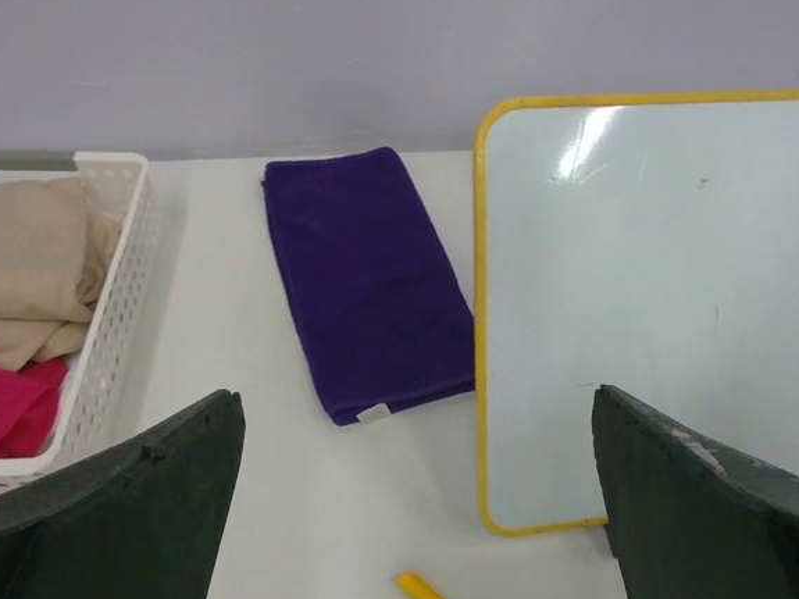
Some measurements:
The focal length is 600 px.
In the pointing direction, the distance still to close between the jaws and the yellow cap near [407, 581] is 4.2cm.
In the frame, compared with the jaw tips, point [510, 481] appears lower.
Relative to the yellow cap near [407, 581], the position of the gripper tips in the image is higher.
